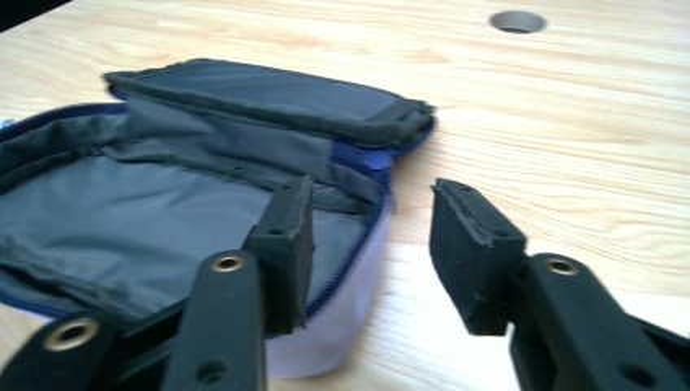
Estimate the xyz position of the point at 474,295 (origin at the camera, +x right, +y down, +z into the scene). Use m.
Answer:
(0.028, 0.022, 0.077)

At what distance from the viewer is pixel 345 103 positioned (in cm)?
19.5

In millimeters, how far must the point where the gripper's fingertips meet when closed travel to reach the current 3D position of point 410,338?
66

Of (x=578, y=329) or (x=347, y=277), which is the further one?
(x=347, y=277)

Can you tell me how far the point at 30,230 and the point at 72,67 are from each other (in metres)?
0.219

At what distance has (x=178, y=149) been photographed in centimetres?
21.6

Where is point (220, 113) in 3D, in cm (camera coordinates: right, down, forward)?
(-6.7, -4.4, 19.1)

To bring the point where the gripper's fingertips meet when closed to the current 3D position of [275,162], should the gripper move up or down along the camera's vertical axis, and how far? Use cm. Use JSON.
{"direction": "up", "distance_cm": 2.4}

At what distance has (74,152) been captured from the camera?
8.64 inches

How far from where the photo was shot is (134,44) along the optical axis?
1.158ft

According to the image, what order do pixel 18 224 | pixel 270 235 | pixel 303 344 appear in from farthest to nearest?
pixel 18 224
pixel 303 344
pixel 270 235

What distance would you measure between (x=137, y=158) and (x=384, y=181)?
159 mm

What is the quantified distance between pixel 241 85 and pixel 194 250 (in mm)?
105

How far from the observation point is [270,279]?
7.5 cm

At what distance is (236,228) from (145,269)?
0.044 m

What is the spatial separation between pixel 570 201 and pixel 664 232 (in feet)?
0.136

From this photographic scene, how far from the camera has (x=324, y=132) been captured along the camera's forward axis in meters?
0.170

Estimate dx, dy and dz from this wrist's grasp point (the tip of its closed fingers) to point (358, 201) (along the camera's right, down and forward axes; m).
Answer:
(-0.002, -0.003, 0.066)

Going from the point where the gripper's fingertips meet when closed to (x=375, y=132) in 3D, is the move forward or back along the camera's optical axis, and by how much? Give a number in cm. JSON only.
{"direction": "forward", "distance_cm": 5.2}

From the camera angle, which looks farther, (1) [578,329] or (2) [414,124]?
(2) [414,124]

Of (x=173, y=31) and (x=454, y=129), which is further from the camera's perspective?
(x=173, y=31)

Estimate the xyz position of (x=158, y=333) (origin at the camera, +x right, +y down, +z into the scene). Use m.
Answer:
(-0.034, 0.025, 0.065)

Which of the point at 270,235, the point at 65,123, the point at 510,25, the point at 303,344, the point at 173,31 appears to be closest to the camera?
the point at 270,235

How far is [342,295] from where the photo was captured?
99mm

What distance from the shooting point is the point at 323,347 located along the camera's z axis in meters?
0.112

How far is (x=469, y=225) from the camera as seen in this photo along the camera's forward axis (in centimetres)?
8.0

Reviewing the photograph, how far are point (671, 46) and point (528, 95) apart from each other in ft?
0.457
